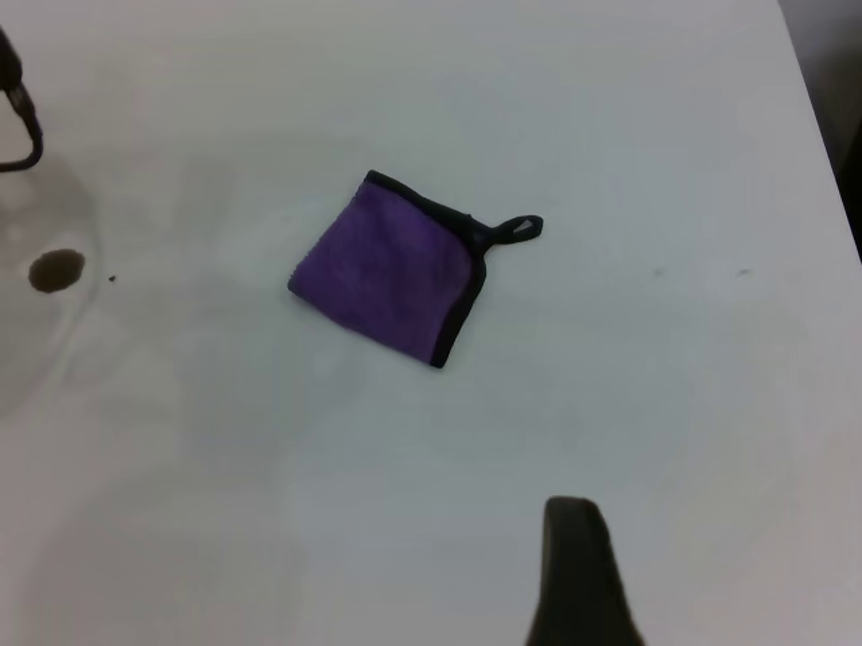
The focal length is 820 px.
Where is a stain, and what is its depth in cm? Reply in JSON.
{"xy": [57, 271], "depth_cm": 55.5}
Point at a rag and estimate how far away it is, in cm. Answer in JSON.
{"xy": [384, 277], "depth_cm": 54.8}
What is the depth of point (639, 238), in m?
0.58
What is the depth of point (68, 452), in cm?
48.9
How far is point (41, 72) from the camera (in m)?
0.65
